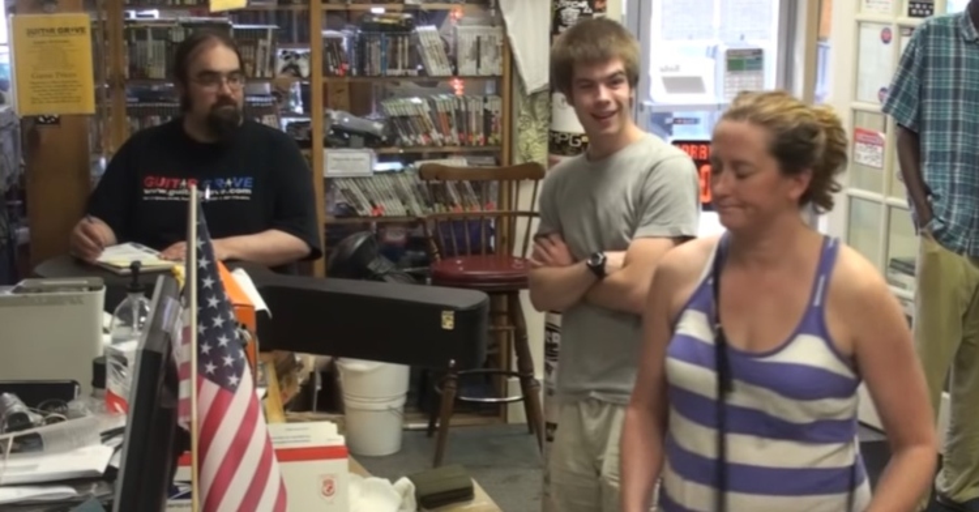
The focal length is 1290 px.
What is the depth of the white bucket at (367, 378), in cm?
448.4
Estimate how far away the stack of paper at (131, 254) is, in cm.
317.8
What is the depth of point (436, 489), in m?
2.45
